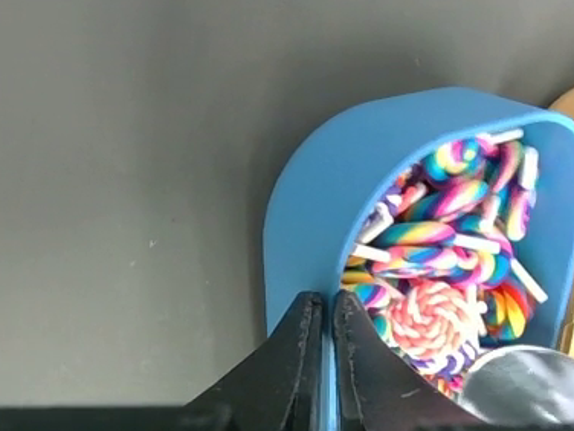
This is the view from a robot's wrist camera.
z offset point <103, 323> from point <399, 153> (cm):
2.7
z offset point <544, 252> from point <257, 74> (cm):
3.8
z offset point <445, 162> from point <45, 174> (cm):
3.4
